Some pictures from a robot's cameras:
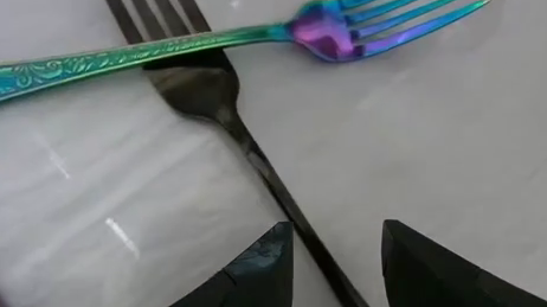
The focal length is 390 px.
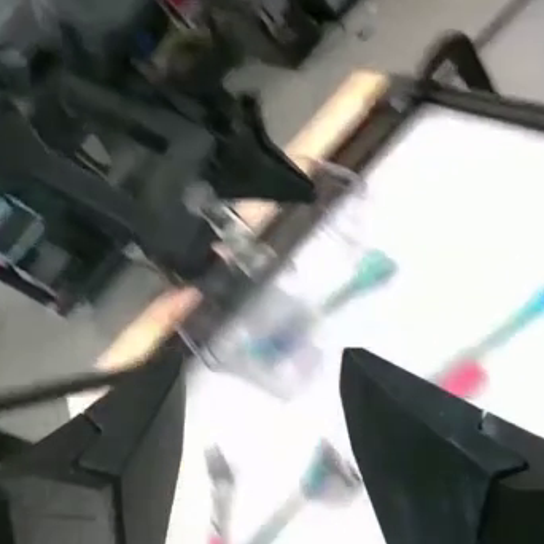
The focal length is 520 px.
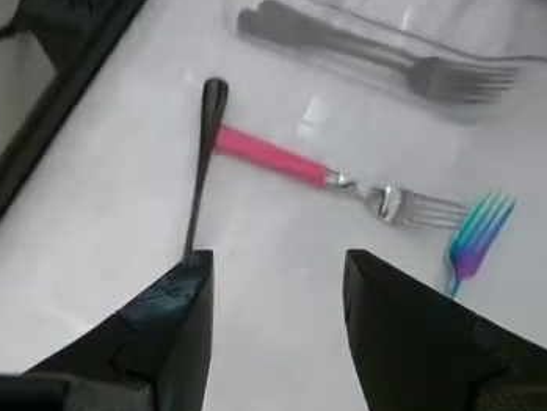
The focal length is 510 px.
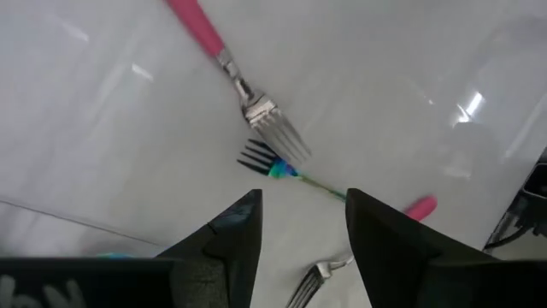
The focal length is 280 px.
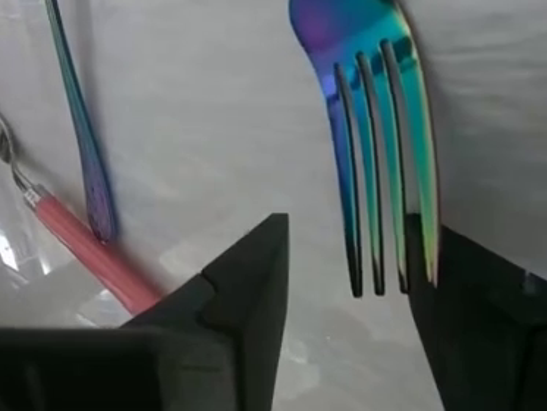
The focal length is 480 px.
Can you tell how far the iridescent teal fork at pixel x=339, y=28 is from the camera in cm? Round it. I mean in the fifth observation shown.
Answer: 9 cm
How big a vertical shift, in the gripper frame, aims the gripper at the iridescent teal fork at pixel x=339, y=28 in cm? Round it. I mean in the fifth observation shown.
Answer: up 5 cm
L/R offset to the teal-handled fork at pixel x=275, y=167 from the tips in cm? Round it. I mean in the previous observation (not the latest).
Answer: left 1 cm
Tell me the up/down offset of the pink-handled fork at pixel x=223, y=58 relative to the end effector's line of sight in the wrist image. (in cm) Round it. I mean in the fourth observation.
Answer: up 5 cm
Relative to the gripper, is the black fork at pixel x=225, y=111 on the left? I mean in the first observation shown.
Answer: yes
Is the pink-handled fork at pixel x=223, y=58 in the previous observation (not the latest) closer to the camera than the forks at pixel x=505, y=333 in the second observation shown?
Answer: yes
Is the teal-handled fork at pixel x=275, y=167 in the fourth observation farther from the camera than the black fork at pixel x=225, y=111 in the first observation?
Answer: yes
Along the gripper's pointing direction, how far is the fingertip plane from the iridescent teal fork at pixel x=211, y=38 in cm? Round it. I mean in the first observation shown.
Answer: 3 cm
